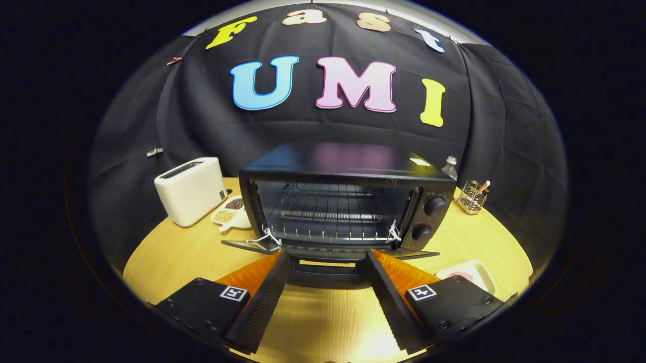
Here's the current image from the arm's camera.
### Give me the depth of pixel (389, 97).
The camera is 0.603m from pixel (389, 97).

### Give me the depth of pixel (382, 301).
The camera is 0.079m from pixel (382, 301).

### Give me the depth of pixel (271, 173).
The camera is 0.202m from pixel (271, 173).

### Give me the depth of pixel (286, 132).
The camera is 0.650m from pixel (286, 132).

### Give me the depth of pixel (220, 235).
The camera is 0.316m from pixel (220, 235).

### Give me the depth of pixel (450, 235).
The camera is 0.311m from pixel (450, 235).

